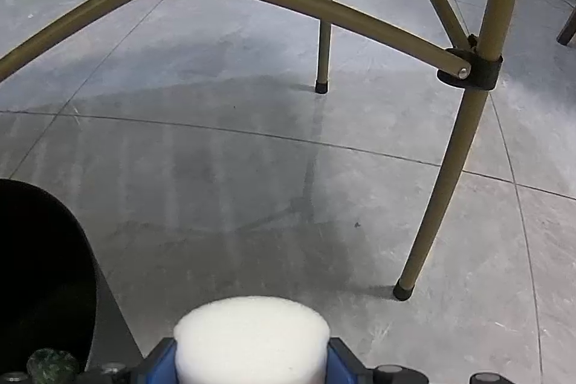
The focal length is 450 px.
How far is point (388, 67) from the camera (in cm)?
83.3
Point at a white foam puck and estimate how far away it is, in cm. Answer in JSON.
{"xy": [249, 369], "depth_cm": 12.1}
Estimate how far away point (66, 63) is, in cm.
87.6
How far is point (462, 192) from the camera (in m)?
0.63
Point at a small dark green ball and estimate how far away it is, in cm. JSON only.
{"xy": [52, 366], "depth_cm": 41.2}
